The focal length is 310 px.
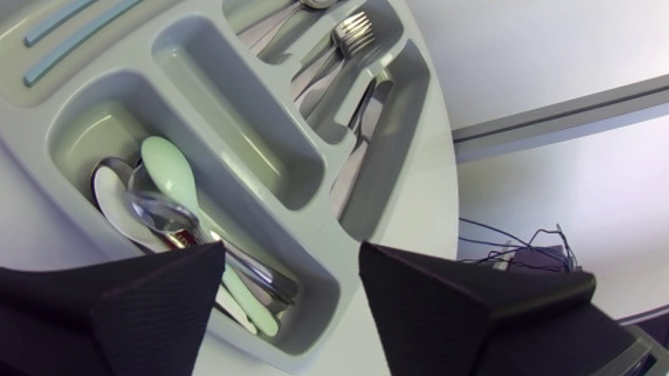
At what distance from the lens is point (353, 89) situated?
0.27m

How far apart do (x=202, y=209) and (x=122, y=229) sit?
0.05 metres

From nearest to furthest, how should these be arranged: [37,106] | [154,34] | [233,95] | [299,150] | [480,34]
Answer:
[37,106], [154,34], [233,95], [299,150], [480,34]

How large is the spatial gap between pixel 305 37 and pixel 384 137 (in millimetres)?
125

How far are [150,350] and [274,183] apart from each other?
0.15 m

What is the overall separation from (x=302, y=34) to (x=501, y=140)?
43.9 centimetres

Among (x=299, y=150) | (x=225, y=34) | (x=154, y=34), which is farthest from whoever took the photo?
(x=299, y=150)

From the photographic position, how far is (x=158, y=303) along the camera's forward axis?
2.46 inches

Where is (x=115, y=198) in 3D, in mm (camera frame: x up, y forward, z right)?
(-6, 116, -98)

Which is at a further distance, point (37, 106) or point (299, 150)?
point (299, 150)

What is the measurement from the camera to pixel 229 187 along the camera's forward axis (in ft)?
0.50

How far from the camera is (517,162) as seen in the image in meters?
0.82

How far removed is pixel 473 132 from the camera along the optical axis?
0.56 m

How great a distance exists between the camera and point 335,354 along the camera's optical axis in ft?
0.79

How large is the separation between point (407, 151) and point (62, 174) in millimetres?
256

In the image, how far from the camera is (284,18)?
24.1cm

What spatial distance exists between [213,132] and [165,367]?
0.356 feet

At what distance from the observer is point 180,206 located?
0.14 metres

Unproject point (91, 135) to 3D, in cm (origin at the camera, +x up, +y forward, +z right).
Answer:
(2.5, 12.0, -12.1)

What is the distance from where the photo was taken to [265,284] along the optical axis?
0.625ft

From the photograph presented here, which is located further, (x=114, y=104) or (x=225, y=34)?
(x=225, y=34)

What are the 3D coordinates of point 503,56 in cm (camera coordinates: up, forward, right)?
(29.6, 61.2, 41.0)
